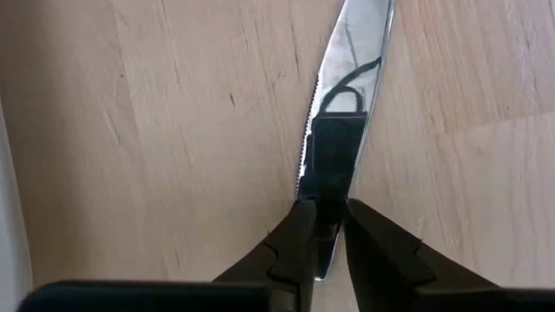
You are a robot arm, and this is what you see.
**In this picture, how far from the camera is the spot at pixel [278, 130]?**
10.1 centimetres

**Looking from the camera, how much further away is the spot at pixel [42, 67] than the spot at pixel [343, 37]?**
2.2 centimetres

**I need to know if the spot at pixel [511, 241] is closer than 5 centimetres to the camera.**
no

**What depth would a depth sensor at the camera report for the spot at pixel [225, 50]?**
10.9 centimetres

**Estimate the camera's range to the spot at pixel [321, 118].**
9.5 centimetres

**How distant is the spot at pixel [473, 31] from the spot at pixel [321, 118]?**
5.7 centimetres

